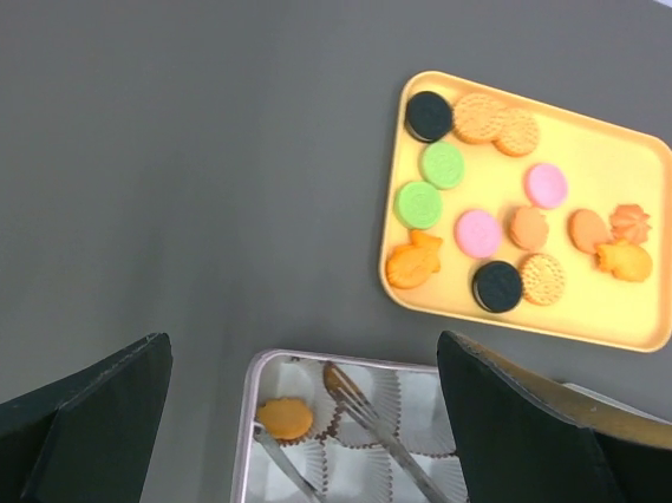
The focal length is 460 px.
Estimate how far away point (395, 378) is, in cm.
35.7
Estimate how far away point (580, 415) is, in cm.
7.9
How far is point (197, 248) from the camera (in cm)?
36.7
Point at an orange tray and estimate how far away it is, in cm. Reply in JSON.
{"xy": [625, 337], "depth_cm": 44.1}
